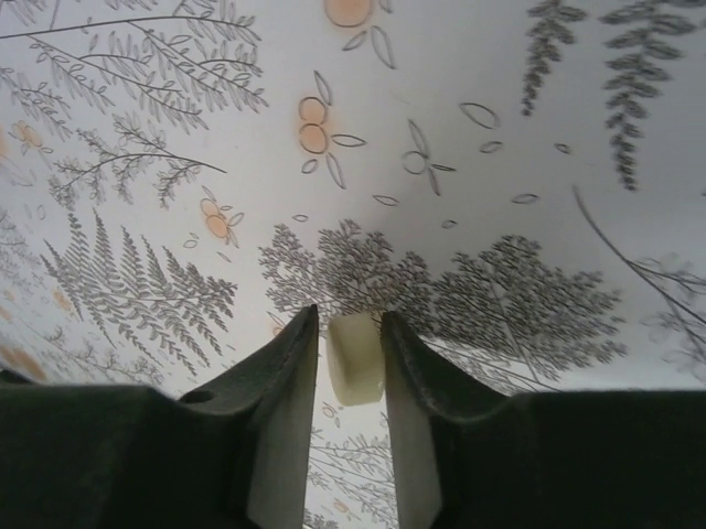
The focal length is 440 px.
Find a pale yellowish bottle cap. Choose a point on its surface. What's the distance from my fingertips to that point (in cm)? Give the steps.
Where the fingertips would meet: at (350, 318), depth: about 14.9 cm
Pale yellowish bottle cap: at (354, 358), depth: about 14.9 cm
Forward = object depth - fingertip depth = 14.9 - 14.9 = 0.0 cm
Right of the fingertips: about 0.2 cm
Down from the fingertips: about 1.4 cm
Straight-line distance = sqrt(forward^2 + right^2 + down^2) = sqrt(0.0^2 + 0.2^2 + 1.4^2) = 1.4 cm
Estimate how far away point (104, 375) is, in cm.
31.1
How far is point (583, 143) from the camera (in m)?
0.095
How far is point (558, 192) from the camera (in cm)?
10.3
